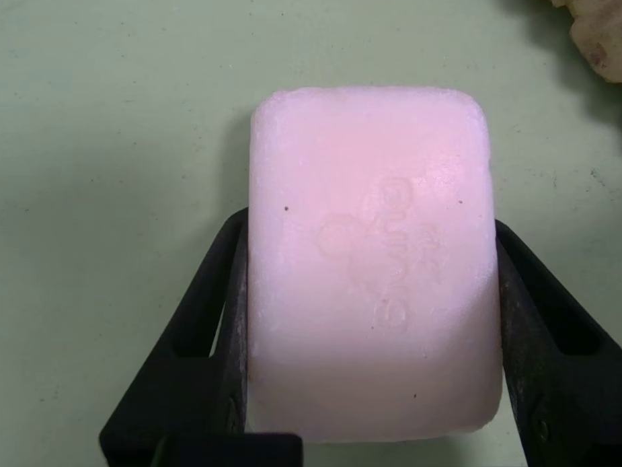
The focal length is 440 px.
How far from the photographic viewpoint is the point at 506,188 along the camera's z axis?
0.13 metres

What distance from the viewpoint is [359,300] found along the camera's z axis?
0.10 meters

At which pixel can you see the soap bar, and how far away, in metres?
(372, 262), 0.105 metres

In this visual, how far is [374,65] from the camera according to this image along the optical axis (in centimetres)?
13.5

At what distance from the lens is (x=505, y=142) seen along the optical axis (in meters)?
0.13

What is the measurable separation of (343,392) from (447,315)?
0.03 metres

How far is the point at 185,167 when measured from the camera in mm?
131

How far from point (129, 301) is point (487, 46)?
135mm

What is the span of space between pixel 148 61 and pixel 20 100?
40 mm

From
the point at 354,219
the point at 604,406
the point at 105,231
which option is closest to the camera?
the point at 604,406

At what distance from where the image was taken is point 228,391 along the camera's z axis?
0.273ft

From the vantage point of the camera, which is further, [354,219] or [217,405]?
[354,219]

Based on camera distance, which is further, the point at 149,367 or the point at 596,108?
the point at 596,108

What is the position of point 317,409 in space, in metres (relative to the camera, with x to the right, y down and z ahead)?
(0.002, 0.042, 0.103)

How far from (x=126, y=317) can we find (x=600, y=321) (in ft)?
0.46

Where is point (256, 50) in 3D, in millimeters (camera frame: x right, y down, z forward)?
(-17, -57, 136)

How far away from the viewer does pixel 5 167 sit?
0.432 feet

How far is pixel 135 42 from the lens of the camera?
0.447ft
